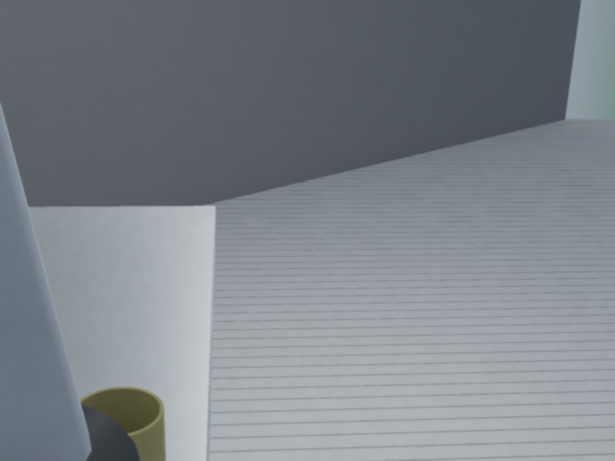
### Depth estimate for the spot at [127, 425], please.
75.4 cm

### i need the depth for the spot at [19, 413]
46.6 cm

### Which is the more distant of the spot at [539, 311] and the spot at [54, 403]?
The spot at [539, 311]

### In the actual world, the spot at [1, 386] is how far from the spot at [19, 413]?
1.8 cm

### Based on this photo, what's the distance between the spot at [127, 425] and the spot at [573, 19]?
479.4 cm

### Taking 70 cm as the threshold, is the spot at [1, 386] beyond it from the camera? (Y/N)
N

